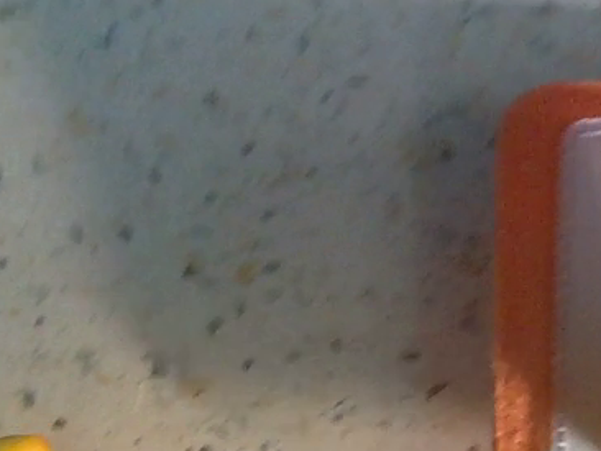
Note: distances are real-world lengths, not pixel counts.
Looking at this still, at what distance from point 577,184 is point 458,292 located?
27 mm

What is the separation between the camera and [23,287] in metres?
0.097

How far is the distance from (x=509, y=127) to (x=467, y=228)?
0.071ft

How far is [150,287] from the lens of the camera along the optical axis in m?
0.098

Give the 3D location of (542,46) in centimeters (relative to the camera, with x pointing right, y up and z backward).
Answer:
(3.8, 2.8, -9.6)

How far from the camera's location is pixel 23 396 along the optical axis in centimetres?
10.0

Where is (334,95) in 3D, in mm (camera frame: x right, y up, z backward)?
(5, 19, -96)

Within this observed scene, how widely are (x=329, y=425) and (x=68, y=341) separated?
1.67 inches

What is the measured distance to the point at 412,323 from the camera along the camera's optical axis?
0.333ft

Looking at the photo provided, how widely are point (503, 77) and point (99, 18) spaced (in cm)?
6.0

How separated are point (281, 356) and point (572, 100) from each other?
0.187 feet

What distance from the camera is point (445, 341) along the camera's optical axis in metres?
0.102

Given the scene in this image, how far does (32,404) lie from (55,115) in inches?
1.71

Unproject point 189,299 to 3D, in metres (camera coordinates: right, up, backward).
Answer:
(-0.017, -0.011, -0.099)

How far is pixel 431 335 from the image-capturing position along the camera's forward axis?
0.334 ft

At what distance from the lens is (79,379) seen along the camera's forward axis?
10.0cm

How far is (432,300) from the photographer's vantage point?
0.332ft

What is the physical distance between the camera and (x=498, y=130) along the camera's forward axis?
9.8 centimetres
